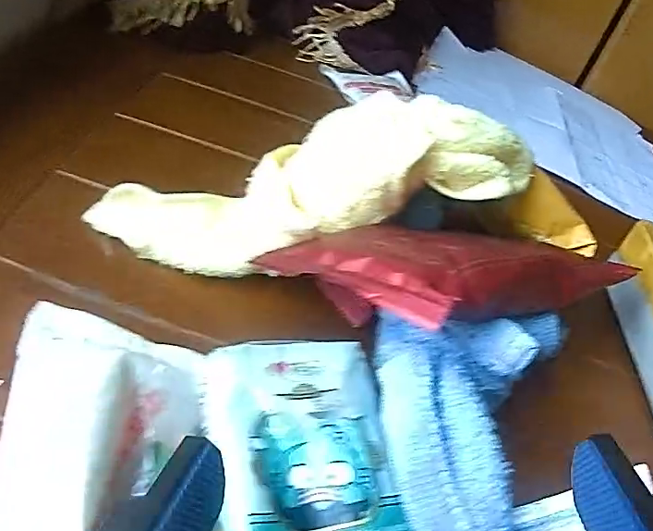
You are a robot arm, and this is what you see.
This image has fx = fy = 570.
(1) Given 0.3 meters, is point 205,372 nearer the camera than that? Yes or no?
Solution: yes
(2) Tell me the distance between point 1,502 and point 466,297.
Solution: 0.149 meters
(3) Which of these two is further from the camera: point 507,411, point 486,10?
Solution: point 486,10
(4) camera to point 1,502 distance pls
Solution: 0.124 meters
(5) Please report the distance between the lens and point 286,478.
Solution: 0.157 meters
(6) Out of point 466,297 and point 281,56, which is closer in?
Solution: point 466,297
